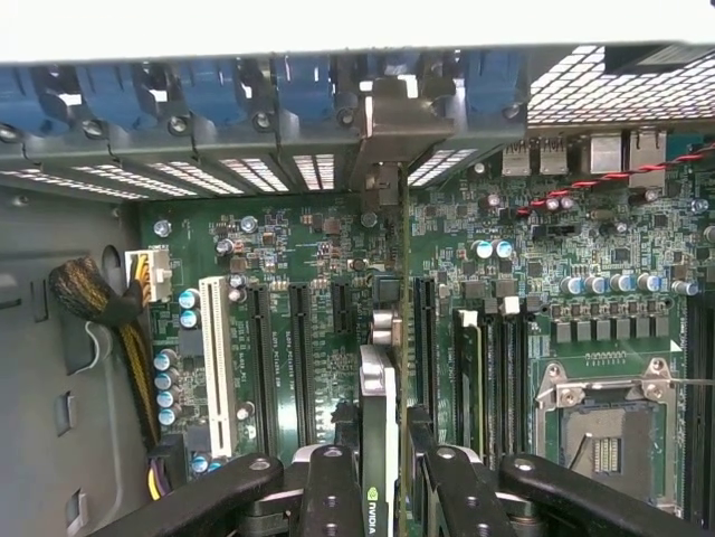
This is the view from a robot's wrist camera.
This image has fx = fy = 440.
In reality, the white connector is 1.3 cm wide.
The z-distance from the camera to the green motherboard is 21.7 cm.
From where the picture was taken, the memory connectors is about 22.5 cm away.
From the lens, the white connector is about 20.7 cm away.
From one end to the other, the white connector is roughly 8.6 cm.
